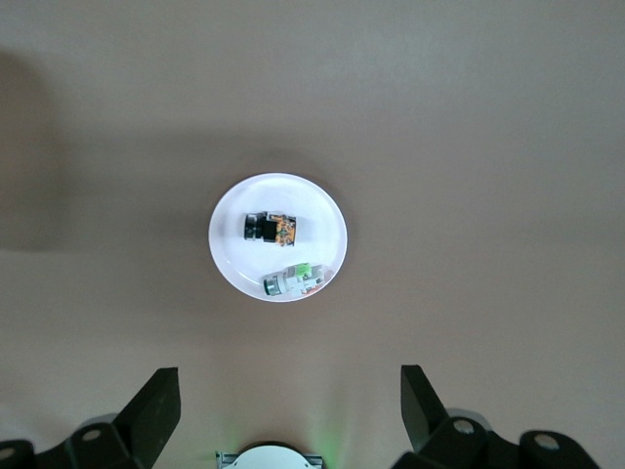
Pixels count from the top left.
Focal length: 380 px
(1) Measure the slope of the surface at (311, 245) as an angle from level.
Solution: 3 deg
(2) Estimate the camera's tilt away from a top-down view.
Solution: 20 deg
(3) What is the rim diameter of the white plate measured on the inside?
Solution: 17.5 cm
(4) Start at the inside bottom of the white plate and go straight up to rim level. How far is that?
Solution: 1.3 cm
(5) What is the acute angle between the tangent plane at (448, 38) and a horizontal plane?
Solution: 0 deg
